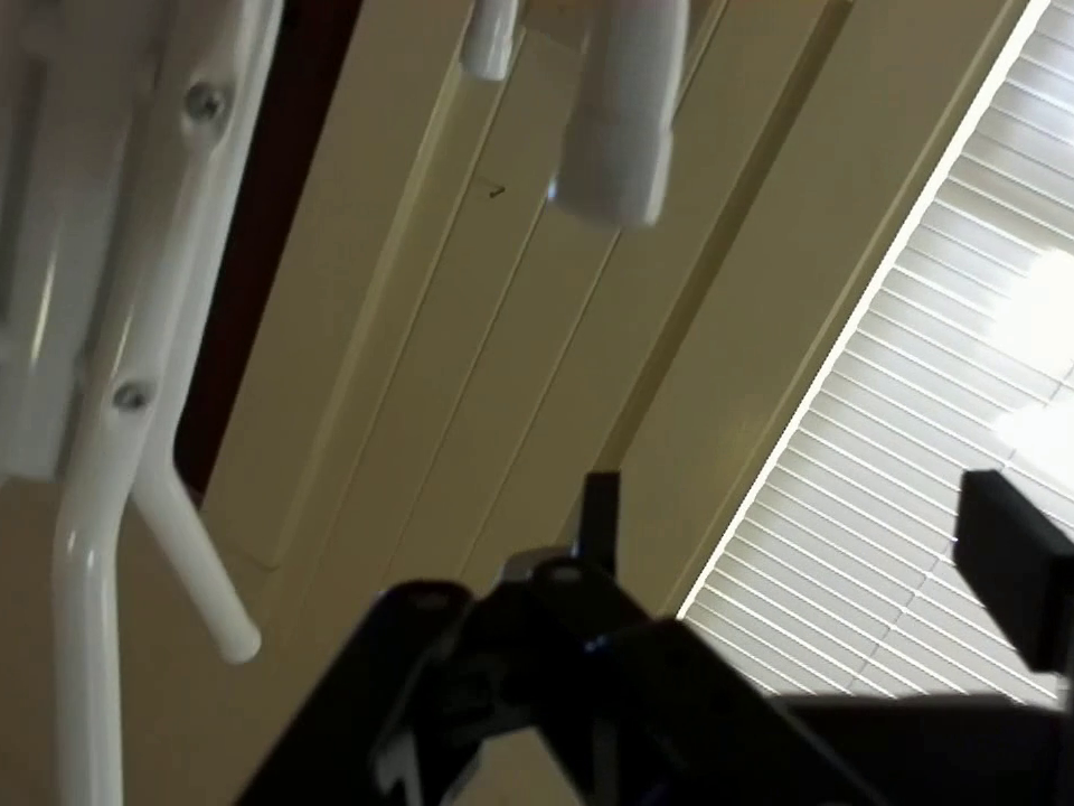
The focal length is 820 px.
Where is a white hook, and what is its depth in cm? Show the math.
Position in the image: (616, 147)
Endpoints: (577, 95), (673, 119)
Span in the image = sqrt((673 - 577)**2 + (119 - 95)**2) = 99 px
Real span ~ 1.6 cm
Distance = focal length * real span / span in the image = 820 * 1.6 / 99 = 13.3 cm
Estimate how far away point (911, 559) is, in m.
0.78
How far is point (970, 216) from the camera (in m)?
0.71
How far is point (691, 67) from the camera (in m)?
0.75
